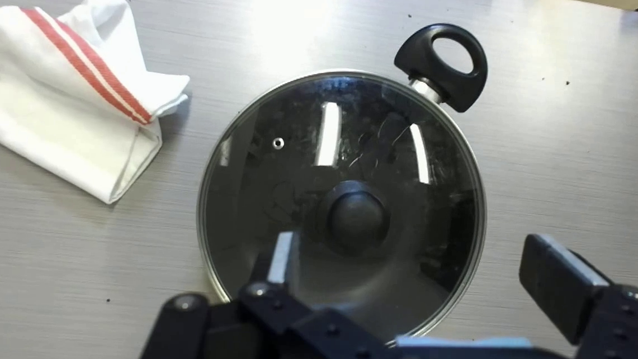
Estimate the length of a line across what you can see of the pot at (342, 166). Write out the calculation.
Actual span ≈ 23.5 cm
Edges: (202, 180), (481, 183)
Apparent span = √((481 − 202)² + (183 − 180)²) = 279 px
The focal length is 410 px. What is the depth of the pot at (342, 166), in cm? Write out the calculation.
Distance = focal length × actual span / apparent span = 410 × 23.5 / 279 = 34.5 cm
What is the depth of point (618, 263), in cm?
49.3
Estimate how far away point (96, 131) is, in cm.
40.9
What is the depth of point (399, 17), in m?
0.46
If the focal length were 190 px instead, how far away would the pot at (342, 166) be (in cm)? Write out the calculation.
Distance = focal length × actual span / apparent span = 190 × 23.5 / 279 = 16.0 cm
